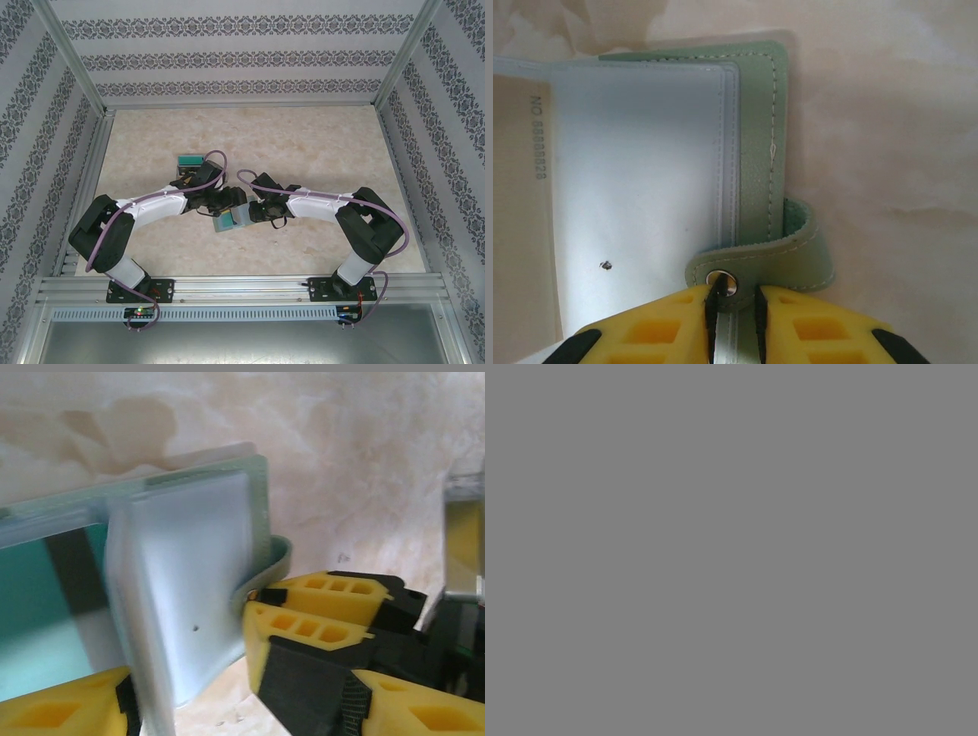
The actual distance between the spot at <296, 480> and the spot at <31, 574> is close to 13.1 cm.
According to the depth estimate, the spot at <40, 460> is 10.2 cm from the camera.
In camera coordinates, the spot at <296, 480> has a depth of 18.0 cm.
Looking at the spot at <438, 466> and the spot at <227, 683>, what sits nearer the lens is the spot at <227, 683>.
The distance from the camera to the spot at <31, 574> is 10.5 cm.
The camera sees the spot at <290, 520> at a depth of 18.4 cm.
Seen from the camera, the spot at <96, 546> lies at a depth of 11.5 cm.
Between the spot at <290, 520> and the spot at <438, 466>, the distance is 19.3 cm.
